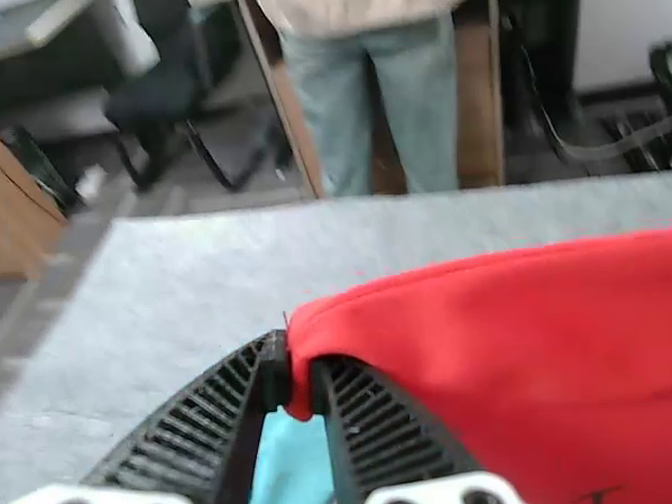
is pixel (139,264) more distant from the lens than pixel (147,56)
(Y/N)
N
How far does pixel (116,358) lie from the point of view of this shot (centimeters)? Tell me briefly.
Approximately 56.8 centimetres.
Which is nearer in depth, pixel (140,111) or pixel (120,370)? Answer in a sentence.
Pixel (120,370) is closer to the camera.
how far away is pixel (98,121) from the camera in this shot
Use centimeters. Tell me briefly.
248.3 centimetres, roughly.
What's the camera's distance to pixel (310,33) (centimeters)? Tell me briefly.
96.6 centimetres from the camera.
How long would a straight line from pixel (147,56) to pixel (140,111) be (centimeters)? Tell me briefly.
Looks like 54.0 centimetres.
